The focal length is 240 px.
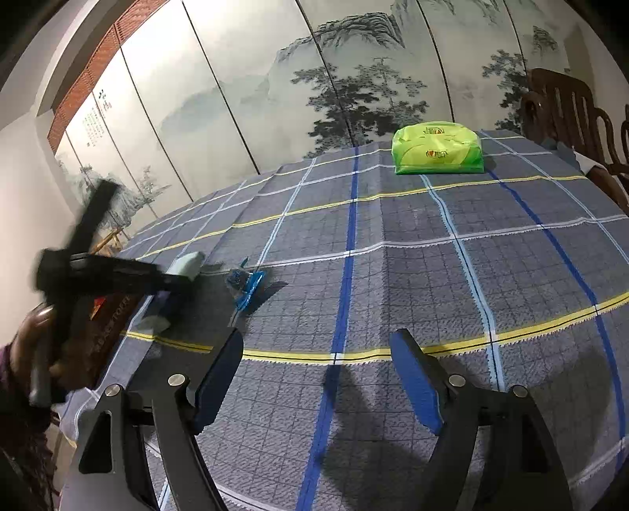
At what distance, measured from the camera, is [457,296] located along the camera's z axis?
0.151 m

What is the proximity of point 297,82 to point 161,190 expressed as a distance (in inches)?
43.60

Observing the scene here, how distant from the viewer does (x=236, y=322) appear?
209 millimetres

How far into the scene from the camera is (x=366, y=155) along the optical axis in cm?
44.8

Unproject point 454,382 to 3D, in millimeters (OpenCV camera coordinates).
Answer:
(48, 40, 67)

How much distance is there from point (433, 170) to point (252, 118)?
96.6cm

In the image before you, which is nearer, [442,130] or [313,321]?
[313,321]

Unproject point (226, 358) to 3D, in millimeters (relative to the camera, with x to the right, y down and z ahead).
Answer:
(-36, 37, 87)

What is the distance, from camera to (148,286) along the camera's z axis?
0.610ft

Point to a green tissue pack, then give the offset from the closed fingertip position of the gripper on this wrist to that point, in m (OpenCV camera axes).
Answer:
(436, 148), offset (0.164, -0.198, 0.143)

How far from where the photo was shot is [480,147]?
0.242m

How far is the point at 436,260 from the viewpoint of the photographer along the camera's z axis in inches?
7.26

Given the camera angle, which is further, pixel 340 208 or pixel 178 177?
pixel 178 177

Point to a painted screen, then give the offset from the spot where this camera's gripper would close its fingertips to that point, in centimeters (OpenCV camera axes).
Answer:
(314, 79), offset (-0.5, -80.6, 65.0)

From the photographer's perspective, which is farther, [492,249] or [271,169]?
[271,169]

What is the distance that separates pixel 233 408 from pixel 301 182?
1.281 ft

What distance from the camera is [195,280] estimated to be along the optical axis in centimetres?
29.4

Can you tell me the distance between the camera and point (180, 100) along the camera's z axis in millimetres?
879

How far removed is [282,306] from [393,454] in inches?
5.79
